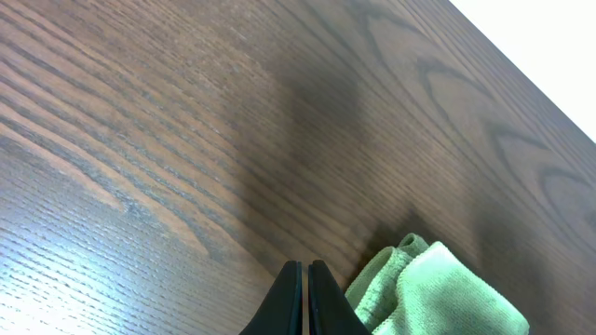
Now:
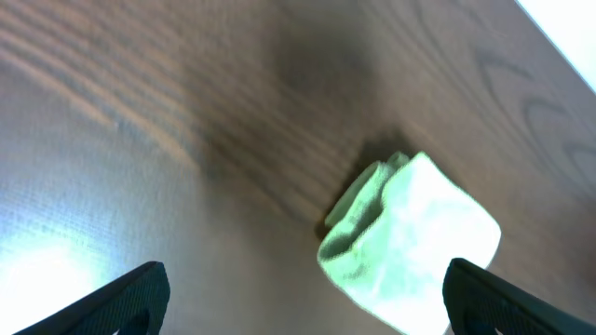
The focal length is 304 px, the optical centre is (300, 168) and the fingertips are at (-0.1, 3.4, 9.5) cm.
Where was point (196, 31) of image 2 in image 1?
[212, 114]
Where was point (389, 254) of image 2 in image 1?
out of view
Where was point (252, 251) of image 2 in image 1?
out of view
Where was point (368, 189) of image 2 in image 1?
[382, 277]
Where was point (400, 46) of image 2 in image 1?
[412, 121]
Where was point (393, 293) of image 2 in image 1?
out of view
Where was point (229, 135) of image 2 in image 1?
[239, 217]
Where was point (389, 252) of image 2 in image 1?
out of view
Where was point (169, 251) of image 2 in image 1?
out of view
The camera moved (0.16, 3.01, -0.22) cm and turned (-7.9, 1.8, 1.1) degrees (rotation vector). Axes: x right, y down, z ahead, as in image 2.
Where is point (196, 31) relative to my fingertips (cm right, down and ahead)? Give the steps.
Match in image 1: (212, 114)
Lens distortion: small
Corrected for the turn = (212, 114) rotated by (7.9, -1.8, -1.1) degrees = (197, 71)
Parallax in y = 71 − 31 = 40 px
Pixels from centre = 71 − 168 = -97 px
Depth = (focal length × move down − pixels from centre × move ahead) ÷ parallax = (304 × 3.01 − (-97) × (-0.22)) ÷ 40 = (915.04 − 21.34) ÷ 40 = 893.7 ÷ 40 = 22.3 cm
Right of the camera ≈ -7.8 cm
Down from the camera ≈ -10.2 cm
From the fingertips = (right, down, depth) − fingertips = (-7.8, -10.2, 22.3) − (-0.1, 3.4, 9.5) = (-7.7, -13.6, 12.8) cm
Would the fingertips close on that exact spot? no
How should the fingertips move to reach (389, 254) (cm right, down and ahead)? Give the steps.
Match in image 1: out of view, so can't triangulate
Depth ≈ 22.5 cm
Right of the camera = (x − centre x) × depth ÷ focal length = (389 − 300) × 22.5 ÷ 304 = 6.6 cm
Down from the camera = (y − centre y) × depth ÷ focal length = (254 − 168) × 22.5 ÷ 304 = 6.4 cm
From the fingertips = (right, down, depth) − fingertips = (6.6, 6.4, 22.5) − (-0.1, 3.4, 9.5) = (6.7, 3.0, 13.0) cm
Would the fingertips close on that exact spot? no
